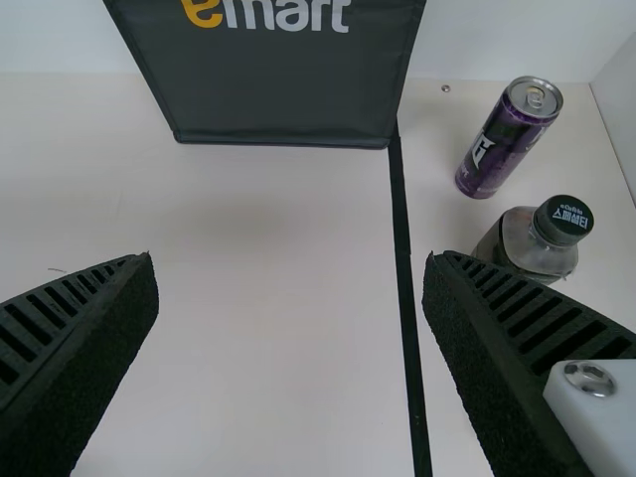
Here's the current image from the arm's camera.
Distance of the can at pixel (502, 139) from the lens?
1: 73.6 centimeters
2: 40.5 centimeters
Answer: 2
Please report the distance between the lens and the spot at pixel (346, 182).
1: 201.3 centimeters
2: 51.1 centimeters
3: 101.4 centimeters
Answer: 2
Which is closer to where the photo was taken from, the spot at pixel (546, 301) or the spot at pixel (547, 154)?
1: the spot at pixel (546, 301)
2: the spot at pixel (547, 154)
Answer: 1
